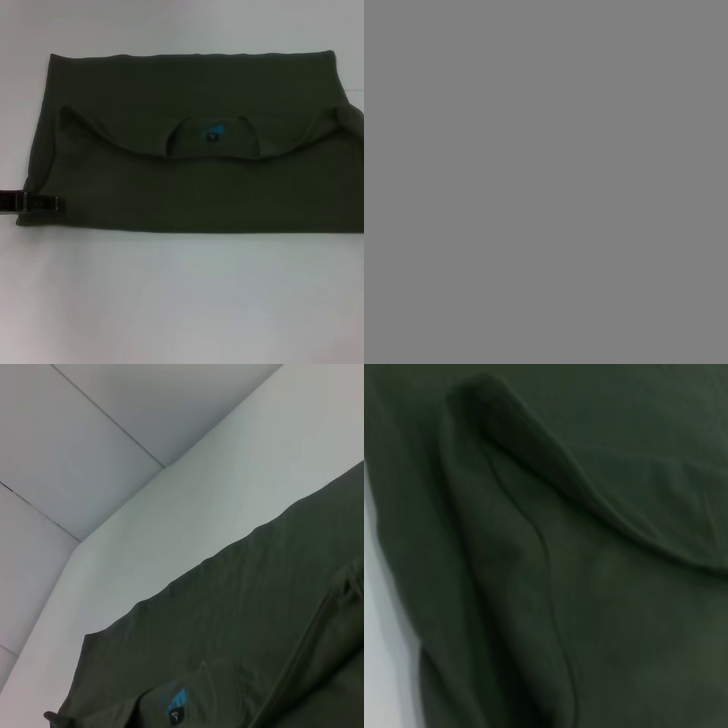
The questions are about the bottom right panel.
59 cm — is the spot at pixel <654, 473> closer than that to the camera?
yes
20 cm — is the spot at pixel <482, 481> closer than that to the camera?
no
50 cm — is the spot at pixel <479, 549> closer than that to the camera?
yes
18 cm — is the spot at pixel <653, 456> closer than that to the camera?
no
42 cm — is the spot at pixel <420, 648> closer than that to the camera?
yes
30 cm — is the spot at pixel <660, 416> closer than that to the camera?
no
